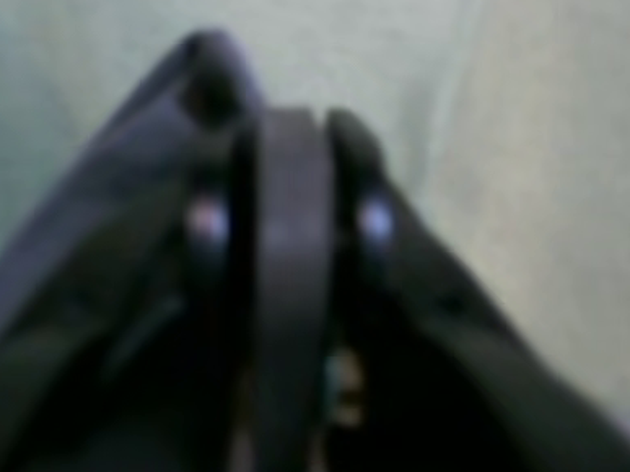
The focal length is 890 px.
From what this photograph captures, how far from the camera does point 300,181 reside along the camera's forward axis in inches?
4.06

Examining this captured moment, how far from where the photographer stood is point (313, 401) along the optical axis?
10.5 cm

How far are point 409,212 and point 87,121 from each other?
0.07 metres

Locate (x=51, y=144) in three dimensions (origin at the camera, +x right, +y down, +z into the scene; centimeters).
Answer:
(-4.4, -1.5, 14.5)

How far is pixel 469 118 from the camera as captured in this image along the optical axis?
0.533ft

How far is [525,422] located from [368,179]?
0.131 ft

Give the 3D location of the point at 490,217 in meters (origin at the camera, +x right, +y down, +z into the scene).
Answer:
(0.032, -0.003, 0.163)

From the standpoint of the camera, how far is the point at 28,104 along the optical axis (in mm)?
144

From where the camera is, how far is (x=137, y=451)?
3.50 inches

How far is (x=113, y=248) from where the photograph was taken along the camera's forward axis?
9.4 cm

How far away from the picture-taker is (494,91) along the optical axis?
0.16 m

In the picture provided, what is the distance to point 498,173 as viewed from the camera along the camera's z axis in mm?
164

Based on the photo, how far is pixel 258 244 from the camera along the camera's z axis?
0.329 ft

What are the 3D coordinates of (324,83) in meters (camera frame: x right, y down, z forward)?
(0.001, -0.027, 0.156)

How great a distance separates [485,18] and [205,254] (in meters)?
0.09
